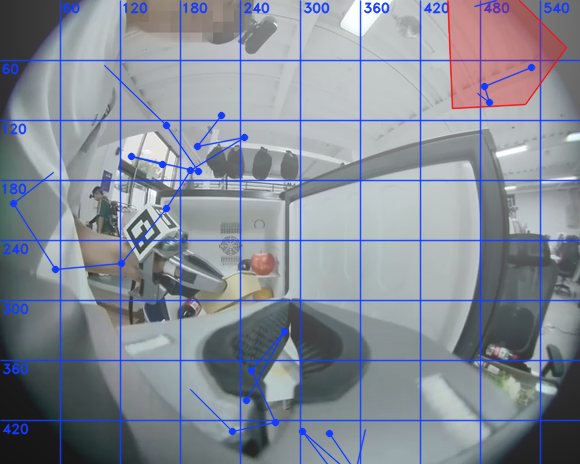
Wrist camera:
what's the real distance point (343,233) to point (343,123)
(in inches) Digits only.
102.2
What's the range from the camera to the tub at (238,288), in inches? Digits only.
8.8
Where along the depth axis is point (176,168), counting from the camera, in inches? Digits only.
196.4
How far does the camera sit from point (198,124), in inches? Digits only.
56.9
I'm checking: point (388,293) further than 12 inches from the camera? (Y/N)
N
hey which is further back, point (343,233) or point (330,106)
point (330,106)
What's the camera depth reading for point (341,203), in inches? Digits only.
9.3
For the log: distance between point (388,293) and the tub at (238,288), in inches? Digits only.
9.5
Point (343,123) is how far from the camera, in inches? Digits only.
74.4
